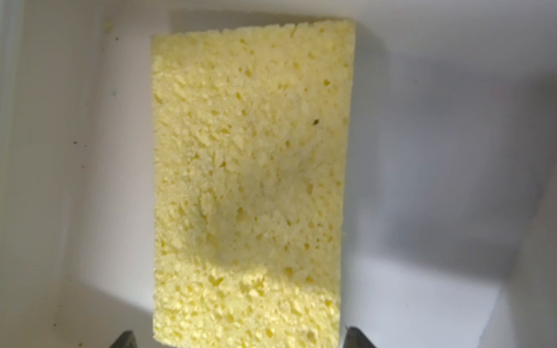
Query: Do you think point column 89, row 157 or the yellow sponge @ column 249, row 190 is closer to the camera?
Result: yellow sponge @ column 249, row 190
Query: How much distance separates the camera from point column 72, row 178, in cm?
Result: 13.4
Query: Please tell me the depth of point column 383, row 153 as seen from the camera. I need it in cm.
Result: 13.1
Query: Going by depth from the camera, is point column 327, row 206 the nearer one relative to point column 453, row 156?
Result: Yes.
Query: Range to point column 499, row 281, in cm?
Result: 12.9
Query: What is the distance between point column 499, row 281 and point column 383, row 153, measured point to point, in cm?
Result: 6.3
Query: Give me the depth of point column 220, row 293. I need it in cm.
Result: 11.1
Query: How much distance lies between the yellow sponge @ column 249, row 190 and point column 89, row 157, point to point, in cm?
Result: 8.8
